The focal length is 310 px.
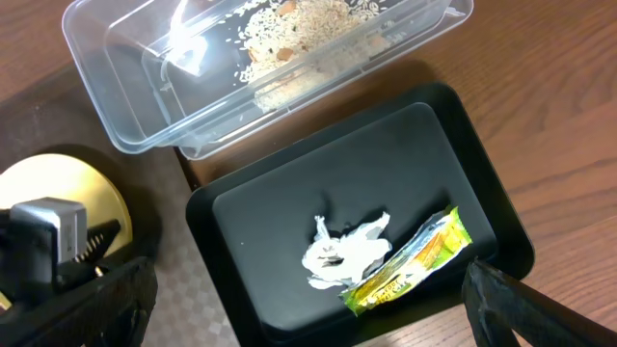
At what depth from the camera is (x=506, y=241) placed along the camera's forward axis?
288mm

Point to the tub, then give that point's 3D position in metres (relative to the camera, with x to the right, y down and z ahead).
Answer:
(145, 125), at (-0.138, -0.040, 0.267)

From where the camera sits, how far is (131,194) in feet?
1.132

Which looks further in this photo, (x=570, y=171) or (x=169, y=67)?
(x=169, y=67)

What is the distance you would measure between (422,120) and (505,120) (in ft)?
0.252

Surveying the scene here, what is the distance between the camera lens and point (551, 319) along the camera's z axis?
0.062 m

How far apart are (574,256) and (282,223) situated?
0.905 ft

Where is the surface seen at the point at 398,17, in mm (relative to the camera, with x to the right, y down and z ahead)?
(78, -129, 259)

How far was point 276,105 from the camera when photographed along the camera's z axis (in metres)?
0.320

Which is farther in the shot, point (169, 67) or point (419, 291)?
point (169, 67)

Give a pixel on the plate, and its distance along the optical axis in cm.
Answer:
(58, 188), 35.4 cm

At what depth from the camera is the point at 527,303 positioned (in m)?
0.068

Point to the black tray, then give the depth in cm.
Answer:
(288, 193), 32.1 cm

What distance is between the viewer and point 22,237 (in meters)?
0.212

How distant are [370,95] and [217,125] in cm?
15.6

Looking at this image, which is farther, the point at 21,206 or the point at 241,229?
the point at 241,229

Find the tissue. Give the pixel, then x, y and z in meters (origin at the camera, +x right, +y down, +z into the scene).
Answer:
(343, 252), at (0.036, 0.076, 0.296)

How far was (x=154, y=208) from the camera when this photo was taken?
13.41 inches

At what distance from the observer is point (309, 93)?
318mm

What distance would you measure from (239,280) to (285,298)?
0.051 m

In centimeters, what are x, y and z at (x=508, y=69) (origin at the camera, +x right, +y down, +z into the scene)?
(19.4, -9.8, 29.7)
